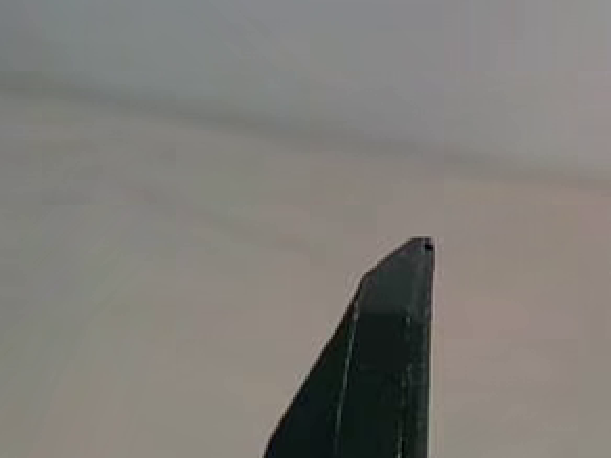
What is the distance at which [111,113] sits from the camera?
3.008 ft

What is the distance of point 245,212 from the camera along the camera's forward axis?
0.798 metres

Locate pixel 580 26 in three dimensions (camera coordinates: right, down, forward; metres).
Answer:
(0.274, -0.202, 0.805)

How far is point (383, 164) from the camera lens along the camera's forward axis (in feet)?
2.853

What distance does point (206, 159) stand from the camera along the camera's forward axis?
85.9 cm

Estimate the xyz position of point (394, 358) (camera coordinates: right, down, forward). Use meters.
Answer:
(0.009, 0.012, 0.082)

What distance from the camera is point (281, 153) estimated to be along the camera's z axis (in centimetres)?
87.3

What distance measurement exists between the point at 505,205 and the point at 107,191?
0.375 m

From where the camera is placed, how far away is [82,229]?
78.7 cm

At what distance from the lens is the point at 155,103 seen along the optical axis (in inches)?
36.87

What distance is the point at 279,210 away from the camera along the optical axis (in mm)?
801

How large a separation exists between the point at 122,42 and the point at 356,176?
0.949 feet

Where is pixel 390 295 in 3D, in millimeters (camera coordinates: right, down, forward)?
(9, 7, 90)

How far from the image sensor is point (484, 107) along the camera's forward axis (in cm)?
87.1
